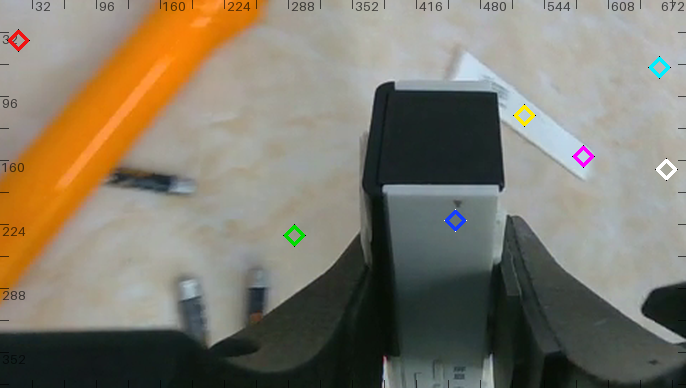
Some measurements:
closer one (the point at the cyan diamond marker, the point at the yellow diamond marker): the point at the yellow diamond marker
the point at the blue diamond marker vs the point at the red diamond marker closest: the point at the blue diamond marker
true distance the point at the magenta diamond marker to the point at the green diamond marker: 259 millimeters
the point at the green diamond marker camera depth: 362 millimeters
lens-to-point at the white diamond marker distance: 537 millimeters
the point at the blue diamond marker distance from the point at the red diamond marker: 279 millimeters
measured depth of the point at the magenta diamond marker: 482 millimeters
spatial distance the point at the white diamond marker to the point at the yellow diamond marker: 187 millimeters
